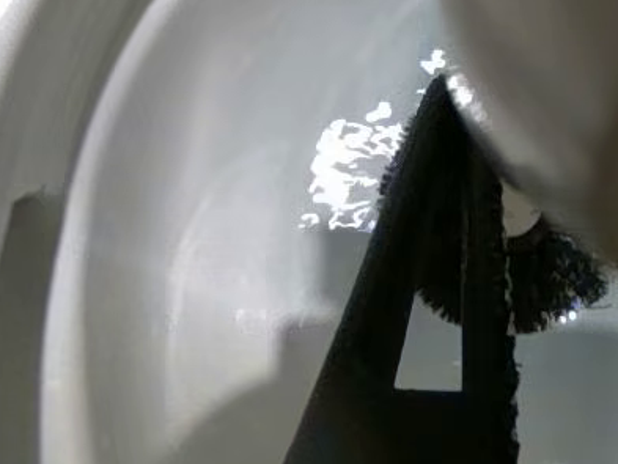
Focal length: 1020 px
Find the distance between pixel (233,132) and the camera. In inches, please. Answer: roughly 12.9 in
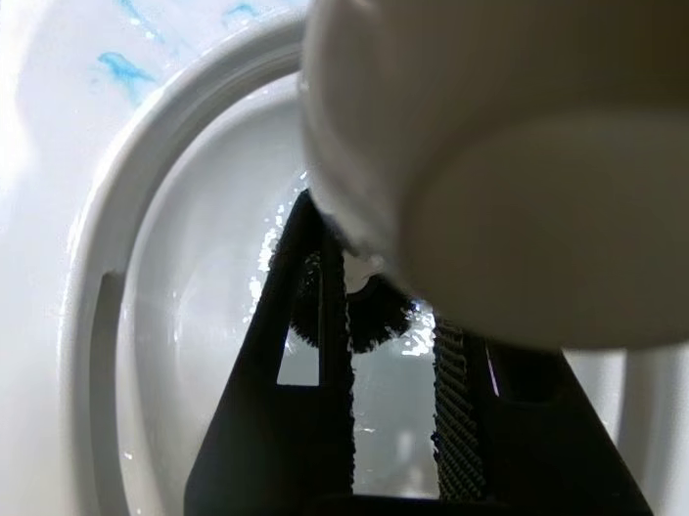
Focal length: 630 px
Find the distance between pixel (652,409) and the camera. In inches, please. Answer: roughly 12.7 in
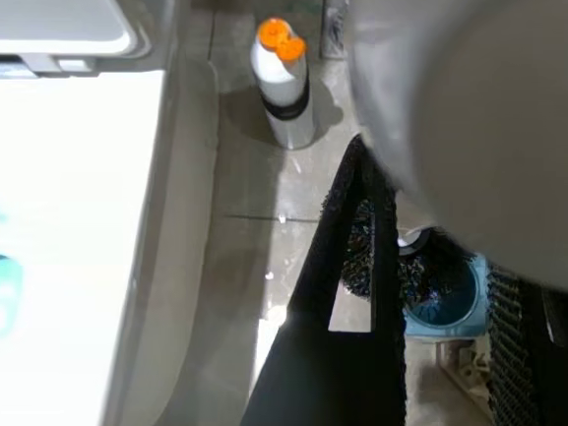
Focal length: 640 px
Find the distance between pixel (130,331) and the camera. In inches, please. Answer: roughly 18.2 in
